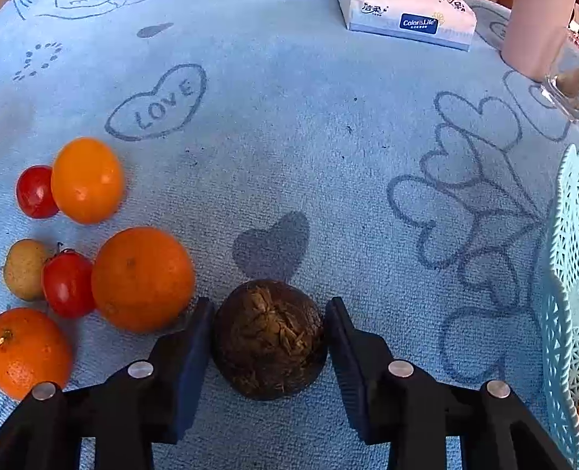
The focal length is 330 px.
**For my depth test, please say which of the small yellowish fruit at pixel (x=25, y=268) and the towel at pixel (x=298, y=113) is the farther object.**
The towel is further.

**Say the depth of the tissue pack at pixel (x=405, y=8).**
Roughly 23.0 cm.

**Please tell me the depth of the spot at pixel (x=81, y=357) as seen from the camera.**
Roughly 11.1 cm from the viewpoint.

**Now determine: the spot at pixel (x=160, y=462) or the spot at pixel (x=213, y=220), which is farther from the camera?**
The spot at pixel (x=213, y=220) is the farther one.

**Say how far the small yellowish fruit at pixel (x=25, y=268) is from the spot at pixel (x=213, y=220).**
I get 9.0 cm.

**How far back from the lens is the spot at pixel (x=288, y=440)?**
It's roughly 10.2 cm from the lens.

